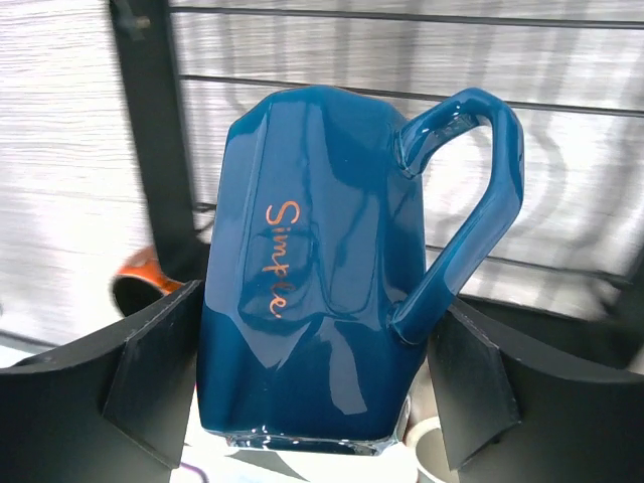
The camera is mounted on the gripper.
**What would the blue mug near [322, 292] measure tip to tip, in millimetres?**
Probably 102 millimetres.

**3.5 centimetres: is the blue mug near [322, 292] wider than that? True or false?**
True.

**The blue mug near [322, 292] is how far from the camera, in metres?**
Somewhere near 0.103 metres.

